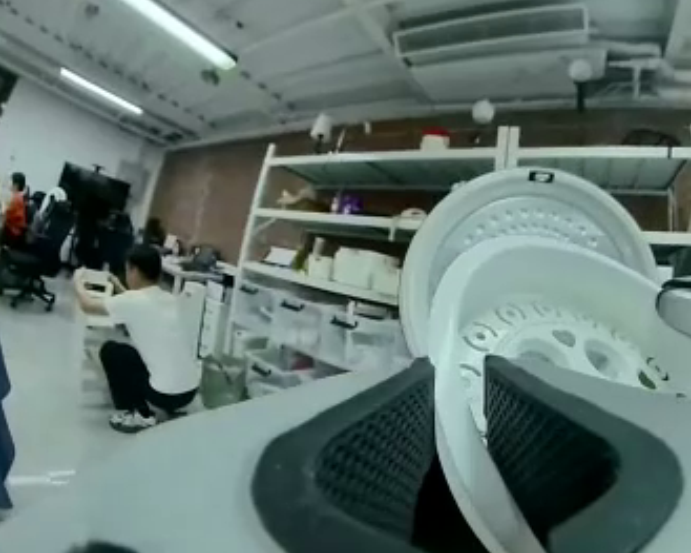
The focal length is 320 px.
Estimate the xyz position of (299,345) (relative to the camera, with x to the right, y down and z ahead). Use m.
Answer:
(-0.283, 0.418, 2.031)

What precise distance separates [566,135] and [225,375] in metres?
2.85

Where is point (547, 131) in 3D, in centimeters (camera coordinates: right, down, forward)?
(138.5, -100.1, 176.0)

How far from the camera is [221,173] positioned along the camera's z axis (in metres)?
4.29

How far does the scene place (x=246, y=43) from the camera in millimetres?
2490

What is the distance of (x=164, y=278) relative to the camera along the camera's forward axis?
11.946ft

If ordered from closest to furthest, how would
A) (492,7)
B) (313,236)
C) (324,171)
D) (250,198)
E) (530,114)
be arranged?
(492,7) → (530,114) → (324,171) → (313,236) → (250,198)

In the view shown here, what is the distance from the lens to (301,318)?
1.99m

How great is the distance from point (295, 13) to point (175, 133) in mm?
3824

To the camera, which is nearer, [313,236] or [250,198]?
[313,236]

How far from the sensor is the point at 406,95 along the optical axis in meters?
2.67

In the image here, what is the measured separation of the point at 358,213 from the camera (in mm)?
2230

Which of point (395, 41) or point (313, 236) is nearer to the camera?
point (395, 41)

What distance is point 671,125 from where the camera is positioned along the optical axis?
3.932ft

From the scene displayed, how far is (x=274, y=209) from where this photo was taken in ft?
8.05

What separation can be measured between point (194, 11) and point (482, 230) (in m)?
3.18

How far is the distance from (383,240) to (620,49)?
219.0cm

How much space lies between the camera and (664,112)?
1.22m

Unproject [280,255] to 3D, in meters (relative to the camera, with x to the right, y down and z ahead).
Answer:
(-0.537, -0.163, 2.730)

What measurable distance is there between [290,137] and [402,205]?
1.81 meters

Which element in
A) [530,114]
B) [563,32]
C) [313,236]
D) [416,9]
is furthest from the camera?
[313,236]

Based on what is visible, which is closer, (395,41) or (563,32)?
(563,32)

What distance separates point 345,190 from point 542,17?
6.829 feet
